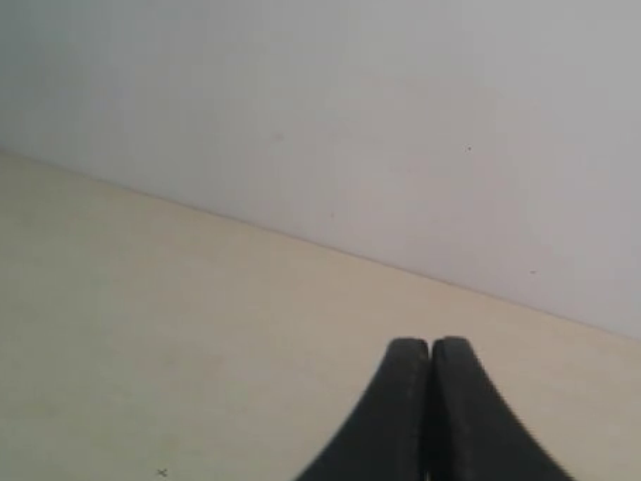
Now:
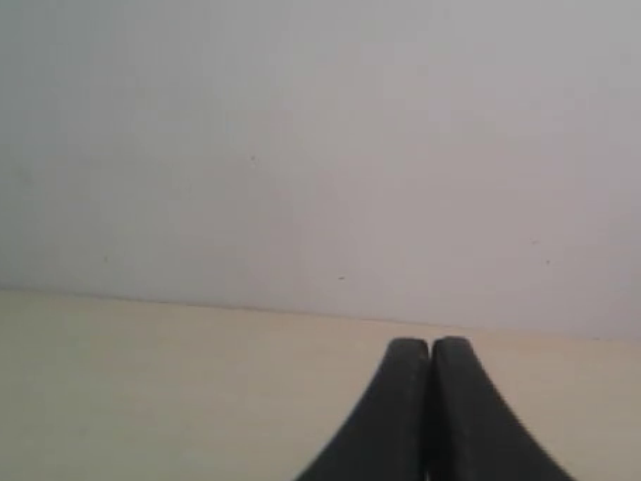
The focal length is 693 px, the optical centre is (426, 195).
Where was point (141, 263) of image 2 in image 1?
[364, 223]
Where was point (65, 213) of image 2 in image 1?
[310, 171]
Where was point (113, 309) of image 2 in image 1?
[337, 259]
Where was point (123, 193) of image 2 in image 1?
[358, 163]
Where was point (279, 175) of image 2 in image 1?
[494, 169]
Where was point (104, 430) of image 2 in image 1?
[327, 373]
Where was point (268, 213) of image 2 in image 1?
[478, 201]
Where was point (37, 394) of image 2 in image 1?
[277, 327]
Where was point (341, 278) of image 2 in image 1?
[535, 272]
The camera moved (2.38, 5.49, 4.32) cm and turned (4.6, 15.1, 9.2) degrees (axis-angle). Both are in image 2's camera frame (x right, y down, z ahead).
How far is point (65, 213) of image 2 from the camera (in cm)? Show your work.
Same point in image 1: (310, 171)
Lens distortion: small
With the camera's turn undone = (310, 171) rotated by (-4.6, -15.1, -9.2) degrees = (111, 263)
Parallax in y = 263 - 213 = 50 px
Pixels from centre = 263 - 195 = 68 px
Depth = (focal length · move down - pixels from centre · move ahead) / parallax = (693 · 5.49 - 68 · 4.32) / 50 = (3804.57 - 293.76) / 50 = 3510.81 / 50 = 70.2 cm
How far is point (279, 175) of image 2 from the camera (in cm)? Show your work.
Same point in image 1: (494, 169)
Lens distortion: small
With the camera's turn undone = (494, 169) rotated by (-4.6, -15.1, -9.2) degrees = (310, 229)
Parallax in y = 229 - 175 = 54 px
Pixels from centre = 229 - 195 = 34 px
Depth = (focal length · move down - pixels from centre · move ahead) / parallax = (693 · 5.49 - 34 · 4.32) / 54 = (3804.57 - 146.88) / 54 = 3657.69 / 54 = 67.7 cm
